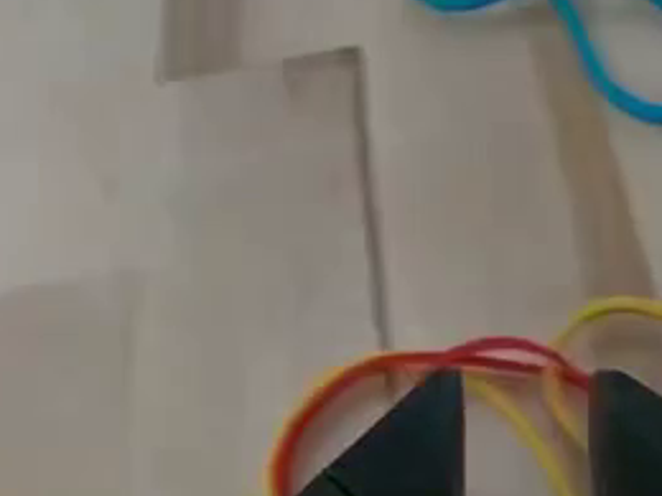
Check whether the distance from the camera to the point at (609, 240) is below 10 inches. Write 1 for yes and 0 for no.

1

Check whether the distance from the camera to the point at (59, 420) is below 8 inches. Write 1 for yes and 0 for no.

1

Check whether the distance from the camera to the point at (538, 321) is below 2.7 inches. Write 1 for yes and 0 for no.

0

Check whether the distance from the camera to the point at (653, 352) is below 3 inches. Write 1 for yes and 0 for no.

0

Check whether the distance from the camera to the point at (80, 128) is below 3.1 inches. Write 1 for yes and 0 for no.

0

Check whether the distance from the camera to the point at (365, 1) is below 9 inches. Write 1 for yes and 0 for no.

1

